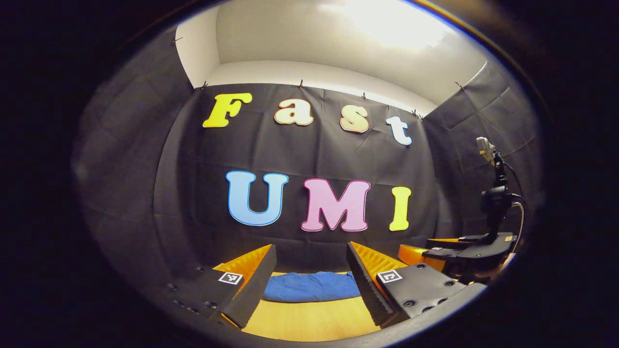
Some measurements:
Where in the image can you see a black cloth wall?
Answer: (309, 154)
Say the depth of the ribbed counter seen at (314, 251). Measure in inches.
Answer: No ribbed counter in view, so I can't say.
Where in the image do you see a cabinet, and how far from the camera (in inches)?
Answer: I don't see any cabinet in this image.
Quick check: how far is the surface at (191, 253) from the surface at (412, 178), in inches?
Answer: Best guess: 52.7 in.
